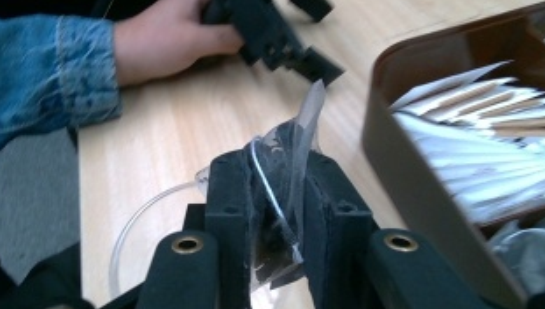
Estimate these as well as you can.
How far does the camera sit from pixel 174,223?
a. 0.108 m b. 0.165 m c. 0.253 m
c

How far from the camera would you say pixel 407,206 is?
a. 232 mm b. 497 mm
a

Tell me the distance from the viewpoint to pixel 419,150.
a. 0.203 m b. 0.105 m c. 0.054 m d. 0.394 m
a

